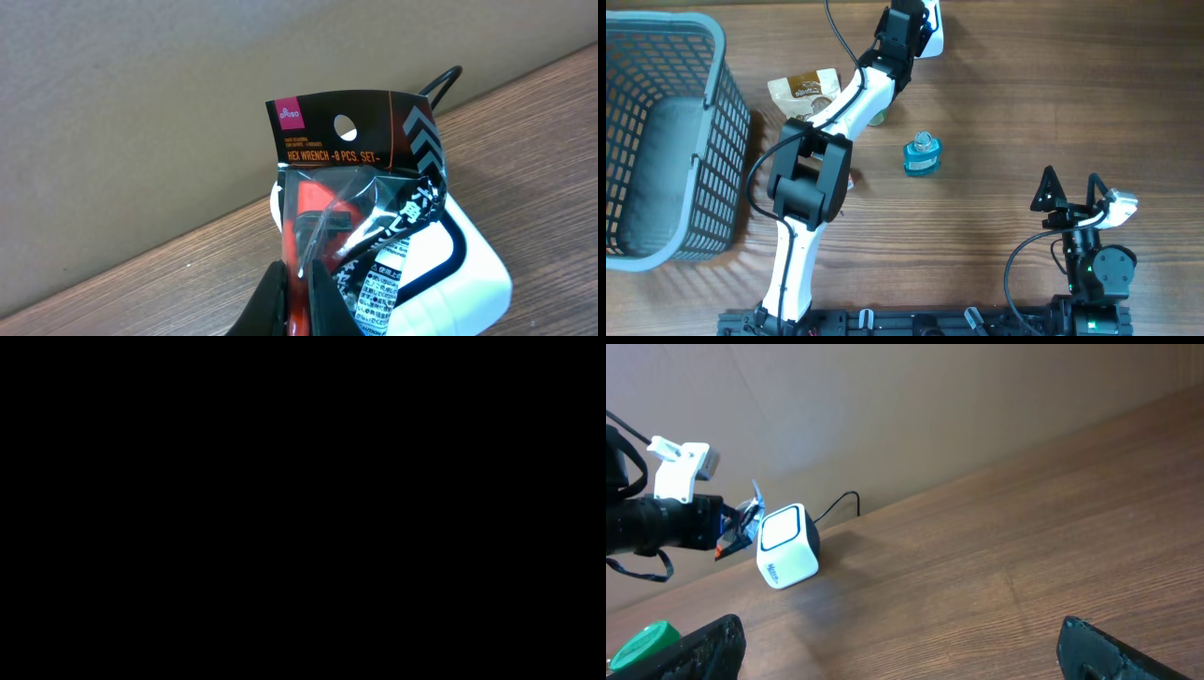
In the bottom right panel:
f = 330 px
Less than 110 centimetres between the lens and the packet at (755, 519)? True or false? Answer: True.
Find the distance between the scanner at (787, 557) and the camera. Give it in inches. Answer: Approximately 19.7 inches.
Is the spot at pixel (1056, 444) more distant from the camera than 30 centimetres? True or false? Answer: True.
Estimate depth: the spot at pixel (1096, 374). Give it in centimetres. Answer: Approximately 56.0 centimetres.
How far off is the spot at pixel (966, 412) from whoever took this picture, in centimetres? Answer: Approximately 58.3 centimetres.
